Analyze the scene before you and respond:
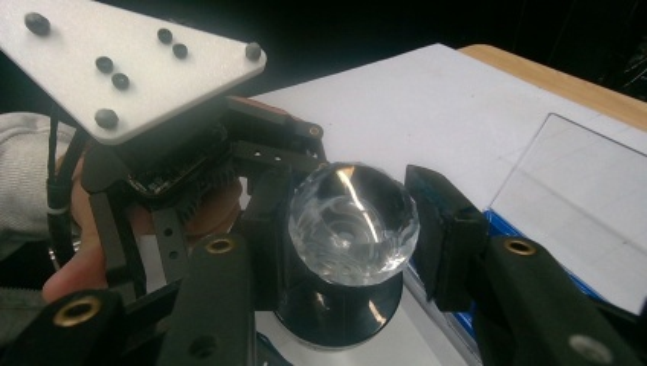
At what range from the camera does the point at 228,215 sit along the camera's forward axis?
7.51 inches

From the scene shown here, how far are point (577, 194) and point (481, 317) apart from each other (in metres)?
0.194

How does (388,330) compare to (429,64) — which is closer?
(388,330)

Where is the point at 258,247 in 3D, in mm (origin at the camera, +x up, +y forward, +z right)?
(-15, 78, -15)

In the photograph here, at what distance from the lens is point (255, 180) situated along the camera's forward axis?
0.166 m

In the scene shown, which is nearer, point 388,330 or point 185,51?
point 185,51

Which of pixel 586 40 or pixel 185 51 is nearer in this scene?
pixel 185 51

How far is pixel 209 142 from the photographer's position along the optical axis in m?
0.151

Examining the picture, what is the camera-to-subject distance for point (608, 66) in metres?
1.304

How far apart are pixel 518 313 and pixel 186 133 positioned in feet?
0.431

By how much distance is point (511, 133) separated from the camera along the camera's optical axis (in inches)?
14.07

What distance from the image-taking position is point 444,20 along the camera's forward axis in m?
1.124

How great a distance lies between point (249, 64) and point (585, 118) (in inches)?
16.06

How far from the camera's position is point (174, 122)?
13.7 cm

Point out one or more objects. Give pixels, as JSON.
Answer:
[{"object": "clear faceted crystal", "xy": [351, 224]}]

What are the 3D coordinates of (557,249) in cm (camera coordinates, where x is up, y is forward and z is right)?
(-4.9, 24.7, 17.7)

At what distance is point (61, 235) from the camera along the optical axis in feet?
0.614

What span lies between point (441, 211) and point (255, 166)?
0.334ft
